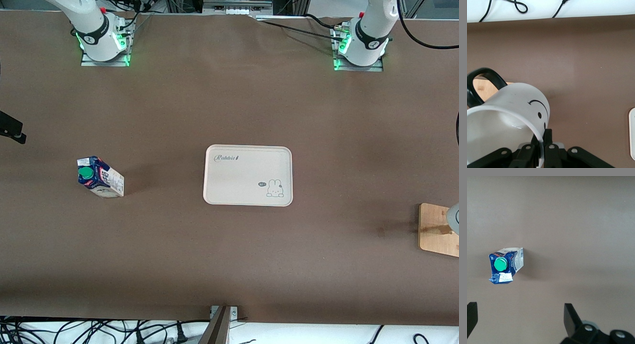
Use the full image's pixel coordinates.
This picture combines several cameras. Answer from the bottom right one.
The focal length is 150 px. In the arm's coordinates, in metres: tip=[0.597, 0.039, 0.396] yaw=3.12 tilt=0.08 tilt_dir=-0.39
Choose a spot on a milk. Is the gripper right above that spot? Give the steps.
Milk: pixel (504, 267)
Spot straight below the gripper: (535, 259)
Error right in the picture ≈ -0.070 m
Error up in the picture ≈ 0.007 m, after correcting for the viewing angle (in raw pixels, the point is below the landing spot)
Picture right, in the arm's axes = (cos(yaw), sin(yaw)) = (cos(3.12), sin(3.12)) = (-1.000, 0.022)
Picture up, in the arm's axes = (-sin(yaw), cos(yaw)) = (-0.022, -1.000)
Move = error right × picture right + error up × picture up = -0.070 × (-1.000, 0.022) + 0.007 × (-0.022, -1.000) = (0.070, -0.009) m
Target = tip + move = (0.597, 0.039) + (0.070, -0.009) = (0.667, 0.030) m
Length of the move = √(0.070² + (-0.009)²) = 0.071 m
Lined up (within 0.02 m)? 0.071 ≥ 0.02, so no
